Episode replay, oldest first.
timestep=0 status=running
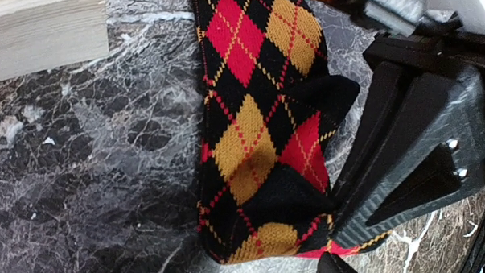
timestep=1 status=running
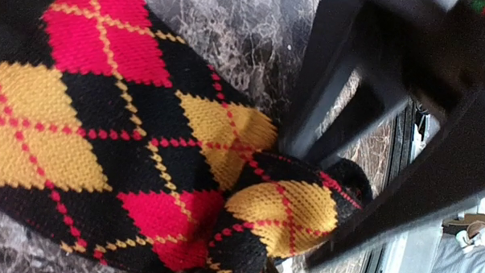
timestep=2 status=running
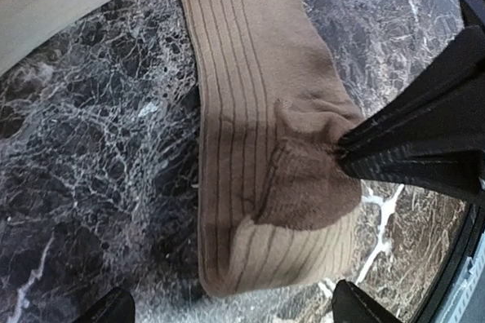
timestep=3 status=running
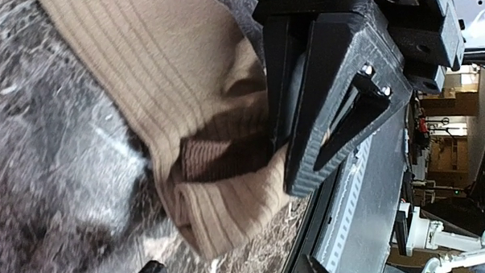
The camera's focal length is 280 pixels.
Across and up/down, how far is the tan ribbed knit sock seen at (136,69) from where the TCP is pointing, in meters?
Left: 0.041 m, up: 0.063 m
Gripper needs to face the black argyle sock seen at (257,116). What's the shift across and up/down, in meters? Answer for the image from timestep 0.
Right: 0.013 m, up: 0.034 m
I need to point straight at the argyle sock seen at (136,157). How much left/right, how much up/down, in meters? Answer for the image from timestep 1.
Left: 0.029 m, up: 0.046 m
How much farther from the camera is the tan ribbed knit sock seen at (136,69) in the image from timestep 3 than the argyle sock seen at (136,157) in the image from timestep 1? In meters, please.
0.033 m
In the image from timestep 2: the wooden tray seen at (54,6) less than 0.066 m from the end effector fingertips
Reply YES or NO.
NO
